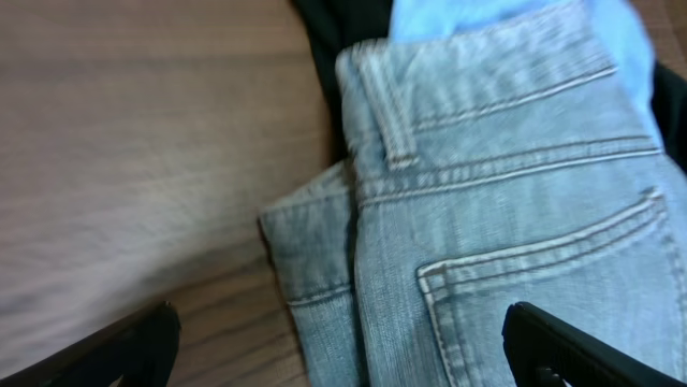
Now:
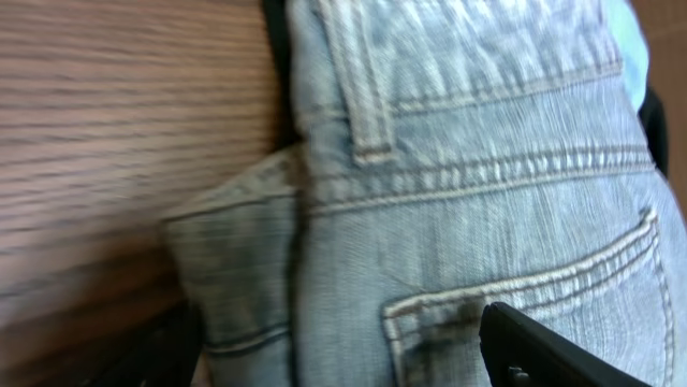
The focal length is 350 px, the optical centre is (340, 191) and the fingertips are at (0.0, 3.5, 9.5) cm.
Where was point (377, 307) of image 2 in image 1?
[413, 270]
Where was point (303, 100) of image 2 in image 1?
[350, 129]
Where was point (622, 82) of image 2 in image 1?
[617, 82]
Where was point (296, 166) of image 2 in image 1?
[347, 173]
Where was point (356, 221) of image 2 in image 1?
[393, 209]
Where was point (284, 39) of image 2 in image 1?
[335, 87]
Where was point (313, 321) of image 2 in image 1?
[367, 278]
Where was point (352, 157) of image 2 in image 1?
[386, 164]
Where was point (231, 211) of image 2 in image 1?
[305, 207]
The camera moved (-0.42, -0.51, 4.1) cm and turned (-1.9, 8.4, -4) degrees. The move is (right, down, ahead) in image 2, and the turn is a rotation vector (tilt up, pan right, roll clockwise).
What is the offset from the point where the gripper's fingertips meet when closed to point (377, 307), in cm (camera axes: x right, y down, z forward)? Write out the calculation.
Match in image 1: (413, 270)
Lens distortion: small
With the camera's turn undone = (413, 270) rotated by (1.9, -8.4, 4) degrees = (355, 260)
Disparity in y = 260 - 307 = -47 px
Pixels from centre = 260 - 191 = 69 px
Depth = (focal length · move down - pixels from centre · move ahead) / disparity = (350 · (-0.51) - 69 · 4.1) / (-47) = (-178.5 - 282.9) / (-47) = -461.4 / (-47) = 9.8 cm
Right of the camera = (x - centre x) · depth / focal length = (377 - 340) · 9.8 / 350 = 1.0 cm
Down from the camera = (y - centre y) · depth / focal length = (307 - 191) · 9.8 / 350 = 3.2 cm
From the fingertips = (right, down, depth) - fingertips = (1.0, 3.2, 9.8) - (0.0, 3.5, 9.5) = (1.0, -0.3, 0.3) cm
Between the fingers? yes
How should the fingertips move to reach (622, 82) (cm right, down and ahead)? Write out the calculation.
Match in image 1: (617, 82)
Lens distortion: small
With the camera's turn undone = (617, 82) rotated by (1.9, -8.4, 4) degrees = (550, 97)
Disparity in x = 550 - 622 = -72 px
Pixels from centre = 550 - 340 = 210 px
Depth = (focal length · move right - pixels from centre · move ahead) / disparity = (350 · (-0.42) - 210 · 4.1) / (-72) = (-147 - 861) / (-72) = -1008 / (-72) = 14.0 cm
Right of the camera ≈ 11.4 cm
Down from the camera ≈ -4.5 cm
From the fingertips = (right, down, depth) - fingertips = (11.4, -4.5, 14.0) - (0.0, 3.5, 9.5) = (11.4, -8.0, 4.5) cm
Between the fingers? no
